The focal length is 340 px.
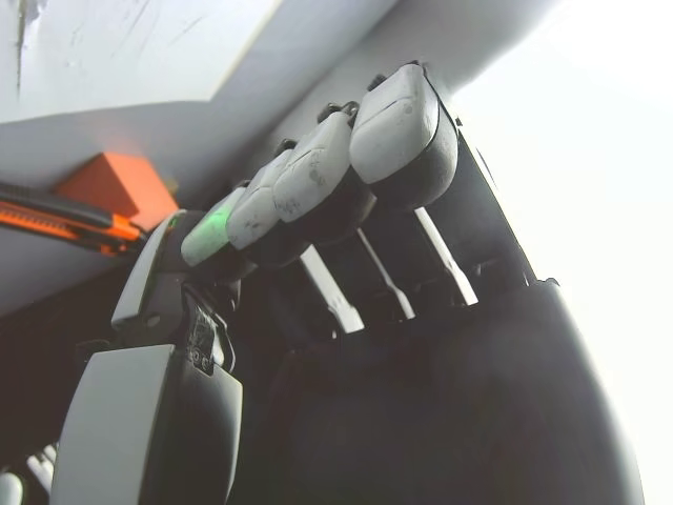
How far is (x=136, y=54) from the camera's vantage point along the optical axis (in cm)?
21.2

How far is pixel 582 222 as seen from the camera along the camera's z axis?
0.40 meters

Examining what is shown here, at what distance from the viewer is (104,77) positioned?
0.709ft

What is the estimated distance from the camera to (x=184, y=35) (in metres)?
0.22

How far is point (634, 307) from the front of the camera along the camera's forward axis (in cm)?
40.6

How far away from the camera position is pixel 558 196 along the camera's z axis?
40.2 centimetres

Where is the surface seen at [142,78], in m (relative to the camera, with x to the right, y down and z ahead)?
(-0.152, -0.133, 0.239)

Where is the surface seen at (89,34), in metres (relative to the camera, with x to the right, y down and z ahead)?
(-0.144, -0.125, 0.179)

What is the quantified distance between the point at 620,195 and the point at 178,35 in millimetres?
440

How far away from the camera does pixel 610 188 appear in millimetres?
382

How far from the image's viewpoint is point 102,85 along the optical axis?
0.726 ft

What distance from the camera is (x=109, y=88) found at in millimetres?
229

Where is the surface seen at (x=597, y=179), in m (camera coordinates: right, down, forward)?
(0.264, -0.099, 0.383)
